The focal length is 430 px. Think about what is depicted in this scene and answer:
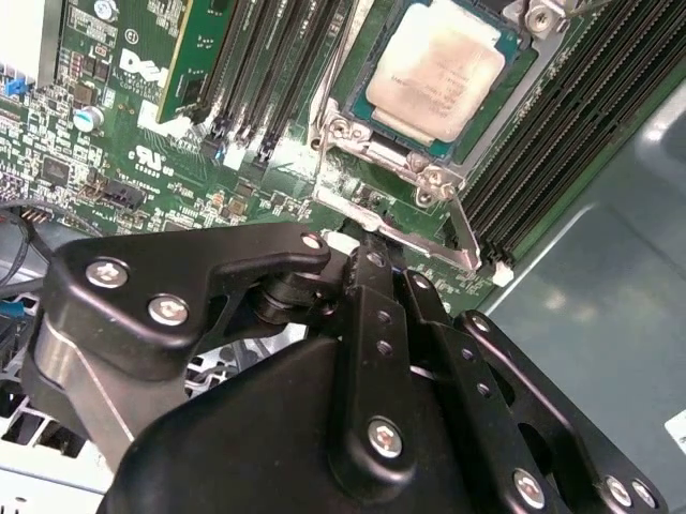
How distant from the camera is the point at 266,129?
7.05 inches

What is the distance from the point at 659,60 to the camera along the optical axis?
0.16 metres

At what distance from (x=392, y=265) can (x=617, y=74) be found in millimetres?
124

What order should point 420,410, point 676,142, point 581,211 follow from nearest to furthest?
point 420,410, point 676,142, point 581,211

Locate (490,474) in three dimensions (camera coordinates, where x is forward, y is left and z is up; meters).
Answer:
(0.065, -0.023, -0.034)

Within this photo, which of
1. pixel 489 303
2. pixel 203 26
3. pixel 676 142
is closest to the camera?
pixel 203 26

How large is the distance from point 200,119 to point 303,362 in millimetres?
131

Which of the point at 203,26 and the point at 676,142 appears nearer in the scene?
the point at 203,26

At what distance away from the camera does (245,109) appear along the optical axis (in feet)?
0.57

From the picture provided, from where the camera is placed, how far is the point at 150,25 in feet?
0.53

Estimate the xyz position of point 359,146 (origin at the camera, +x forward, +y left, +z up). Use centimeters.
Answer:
(18.1, -0.8, 4.6)

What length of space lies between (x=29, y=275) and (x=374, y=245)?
193 mm

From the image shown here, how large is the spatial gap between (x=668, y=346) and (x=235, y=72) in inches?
7.14

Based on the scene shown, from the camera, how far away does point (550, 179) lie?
0.628 feet

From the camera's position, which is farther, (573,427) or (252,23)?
(252,23)

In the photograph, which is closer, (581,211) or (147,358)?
(147,358)

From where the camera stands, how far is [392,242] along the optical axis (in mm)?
151

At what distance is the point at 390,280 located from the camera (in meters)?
0.12

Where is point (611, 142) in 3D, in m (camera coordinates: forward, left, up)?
(0.181, -0.117, 0.048)

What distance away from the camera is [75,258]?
0.07 meters

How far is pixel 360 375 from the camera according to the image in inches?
2.83

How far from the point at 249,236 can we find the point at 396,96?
0.10 m

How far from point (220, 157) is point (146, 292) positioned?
11.7 centimetres
